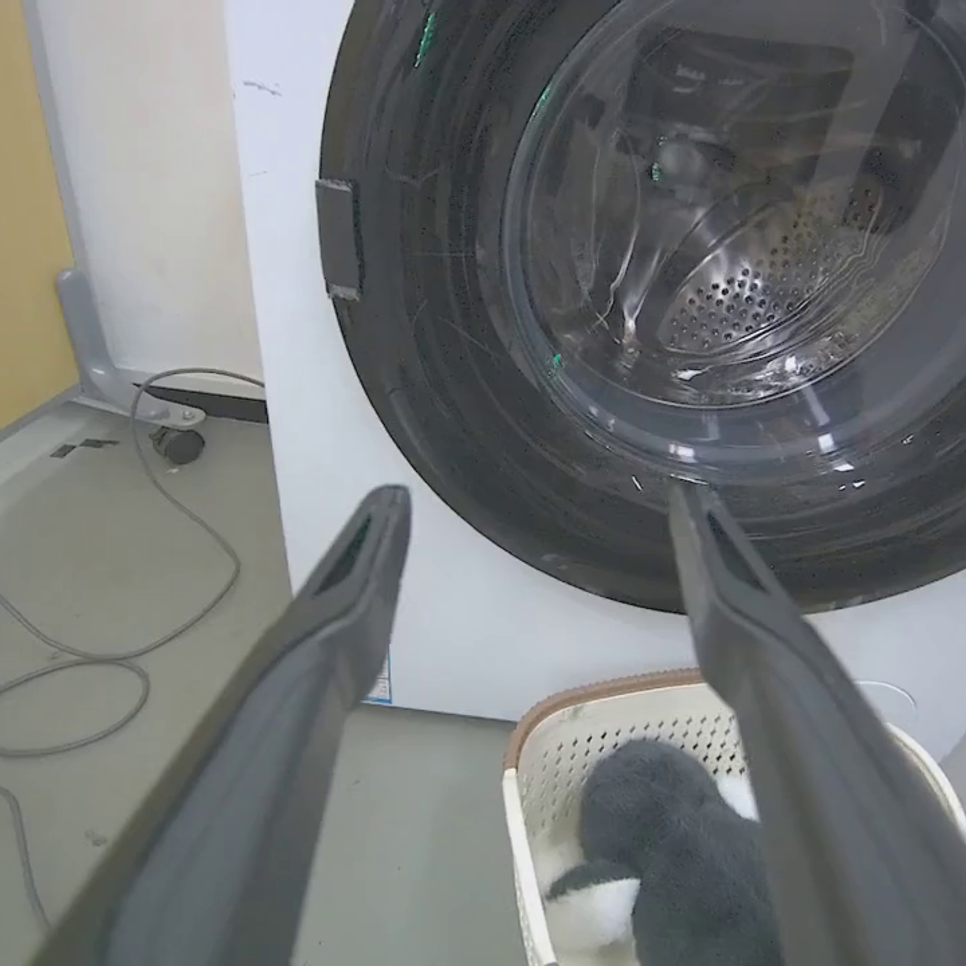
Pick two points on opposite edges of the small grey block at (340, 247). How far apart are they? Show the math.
True size ≈ 6.3 cm
Opposite edges: (335, 179), (344, 301)
Apparent size = sqrt((344 - 335)^2 + (301 - 179)^2) = 122 px
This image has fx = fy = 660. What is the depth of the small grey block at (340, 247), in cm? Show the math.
Depth = focal length * true size / apparent size = 660 * 6.3 / 122 = 34.1 cm
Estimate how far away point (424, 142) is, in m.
0.339
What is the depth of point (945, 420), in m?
0.410
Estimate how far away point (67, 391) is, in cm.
95.3
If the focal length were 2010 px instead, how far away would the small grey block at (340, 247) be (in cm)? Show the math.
Depth = focal length * true size / apparent size = 2010 * 6.3 / 122 = 103.8 cm
